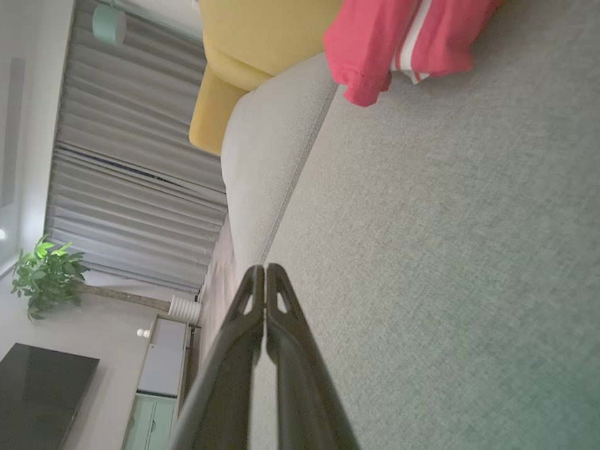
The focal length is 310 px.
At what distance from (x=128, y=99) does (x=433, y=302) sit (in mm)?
3873

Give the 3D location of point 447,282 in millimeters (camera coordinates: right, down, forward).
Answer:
(71, 29, 157)

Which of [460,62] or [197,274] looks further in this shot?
[197,274]

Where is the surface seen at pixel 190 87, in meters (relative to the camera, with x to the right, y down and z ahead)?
(-1.194, -1.494, 3.332)

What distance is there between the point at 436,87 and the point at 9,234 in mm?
4559

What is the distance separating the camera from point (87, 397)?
7.299ft

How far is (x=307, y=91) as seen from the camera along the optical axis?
609 mm

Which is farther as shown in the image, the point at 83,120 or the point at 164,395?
the point at 83,120

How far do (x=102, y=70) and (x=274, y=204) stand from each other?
3548 millimetres

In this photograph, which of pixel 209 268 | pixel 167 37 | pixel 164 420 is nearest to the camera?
pixel 164 420

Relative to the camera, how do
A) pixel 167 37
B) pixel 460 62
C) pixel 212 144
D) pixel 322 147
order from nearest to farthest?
pixel 460 62
pixel 322 147
pixel 212 144
pixel 167 37

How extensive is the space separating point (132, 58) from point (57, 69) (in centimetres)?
75.6

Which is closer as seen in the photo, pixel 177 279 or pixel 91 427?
pixel 91 427

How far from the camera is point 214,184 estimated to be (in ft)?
12.242

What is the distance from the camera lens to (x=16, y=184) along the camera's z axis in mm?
3080

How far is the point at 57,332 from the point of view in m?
2.651

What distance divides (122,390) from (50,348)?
81.0cm

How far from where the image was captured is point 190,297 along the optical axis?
4098mm

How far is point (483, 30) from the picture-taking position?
0.626 feet

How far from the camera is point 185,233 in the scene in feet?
12.642

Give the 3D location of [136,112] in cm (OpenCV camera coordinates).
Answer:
(-179.4, -124.8, 327.3)

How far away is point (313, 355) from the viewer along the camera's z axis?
0.066 metres

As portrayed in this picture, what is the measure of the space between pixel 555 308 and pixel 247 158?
90.3cm
